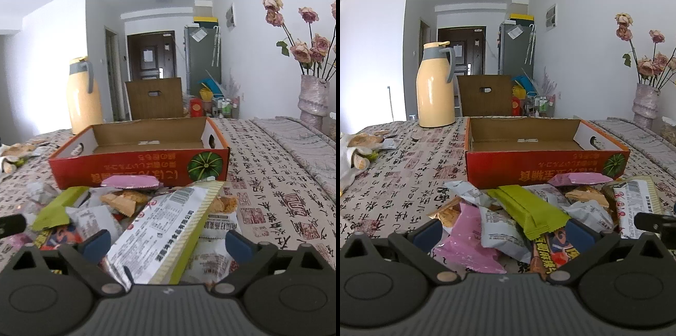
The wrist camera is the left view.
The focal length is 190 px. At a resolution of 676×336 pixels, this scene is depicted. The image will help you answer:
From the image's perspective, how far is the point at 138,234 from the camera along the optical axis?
0.179m

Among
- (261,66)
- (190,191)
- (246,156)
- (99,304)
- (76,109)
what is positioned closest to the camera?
(99,304)

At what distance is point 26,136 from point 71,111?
3320 millimetres

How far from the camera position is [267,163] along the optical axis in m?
0.398

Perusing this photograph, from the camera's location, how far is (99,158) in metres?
0.307

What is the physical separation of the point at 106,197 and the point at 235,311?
0.756ft

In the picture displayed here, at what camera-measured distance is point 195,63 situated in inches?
110.17

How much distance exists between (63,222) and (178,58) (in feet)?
16.341

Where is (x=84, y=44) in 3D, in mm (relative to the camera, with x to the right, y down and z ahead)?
(-1239, -1883, 2261)

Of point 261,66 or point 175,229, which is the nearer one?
point 175,229

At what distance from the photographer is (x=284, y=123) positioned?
66.9 cm

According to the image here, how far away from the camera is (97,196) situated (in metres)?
0.275

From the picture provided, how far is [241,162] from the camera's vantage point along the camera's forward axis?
40.3cm

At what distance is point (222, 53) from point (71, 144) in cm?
299.8

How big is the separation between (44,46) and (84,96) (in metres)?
2.891

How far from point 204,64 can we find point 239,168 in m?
2.986

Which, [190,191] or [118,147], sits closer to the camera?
[190,191]

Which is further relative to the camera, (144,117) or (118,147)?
(144,117)

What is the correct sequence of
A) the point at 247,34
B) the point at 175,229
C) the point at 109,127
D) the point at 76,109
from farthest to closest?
the point at 247,34 > the point at 76,109 > the point at 109,127 > the point at 175,229

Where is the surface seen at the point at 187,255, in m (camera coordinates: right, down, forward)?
(0.018, 0.079, 0.162)

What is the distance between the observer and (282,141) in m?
0.489

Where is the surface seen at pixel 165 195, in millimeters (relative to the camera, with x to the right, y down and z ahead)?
(-3, 32, 223)

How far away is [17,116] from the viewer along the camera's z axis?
9.028 feet
